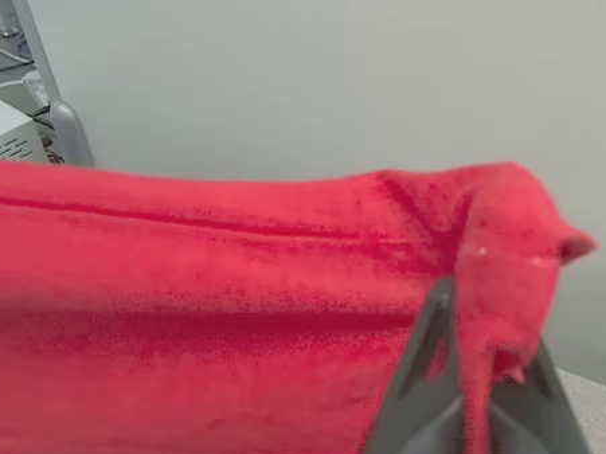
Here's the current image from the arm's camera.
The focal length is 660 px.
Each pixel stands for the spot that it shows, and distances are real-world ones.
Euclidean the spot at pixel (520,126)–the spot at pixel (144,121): 18.8 inches.
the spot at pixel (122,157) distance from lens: 36.2 inches.
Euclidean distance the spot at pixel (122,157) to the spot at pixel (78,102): 3.3 inches.
